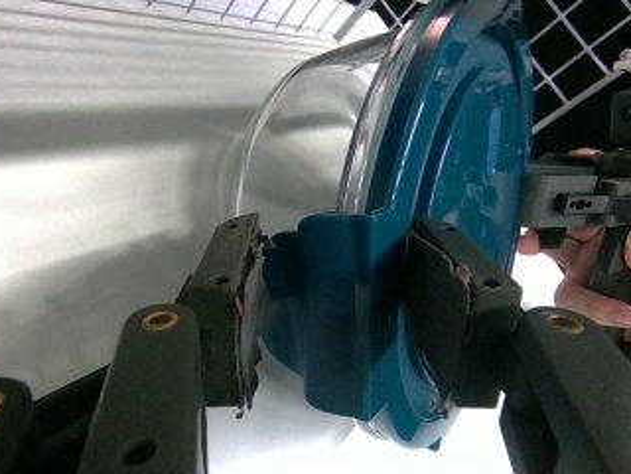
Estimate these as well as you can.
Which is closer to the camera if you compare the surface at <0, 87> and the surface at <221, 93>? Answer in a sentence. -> When the surface at <0, 87> and the surface at <221, 93> are compared by distance to the camera, the closer is the surface at <0, 87>.
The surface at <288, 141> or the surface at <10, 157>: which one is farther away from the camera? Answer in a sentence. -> Of the surface at <288, 141> and the surface at <10, 157>, the one farther from the camera is the surface at <288, 141>.
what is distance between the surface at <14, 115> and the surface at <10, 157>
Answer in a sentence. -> The vector from the surface at <14, 115> to the surface at <10, 157> has a length of 0.017 m.
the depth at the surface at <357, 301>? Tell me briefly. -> The surface at <357, 301> is at a depth of 0.093 m.
